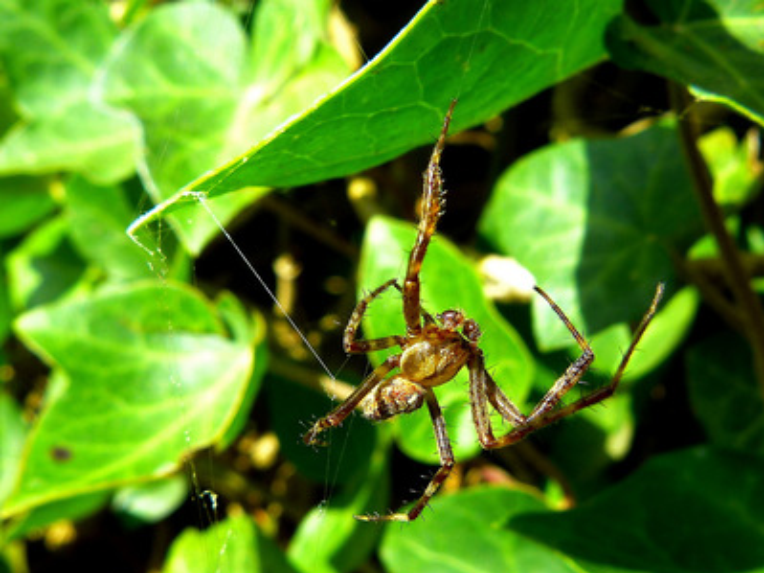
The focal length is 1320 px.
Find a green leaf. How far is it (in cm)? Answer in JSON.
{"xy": [439, 297], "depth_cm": 13.0}
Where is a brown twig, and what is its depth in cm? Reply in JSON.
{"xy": [743, 292], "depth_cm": 12.0}
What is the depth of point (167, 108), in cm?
13.3
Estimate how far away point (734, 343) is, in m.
0.133
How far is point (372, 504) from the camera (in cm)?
13.8
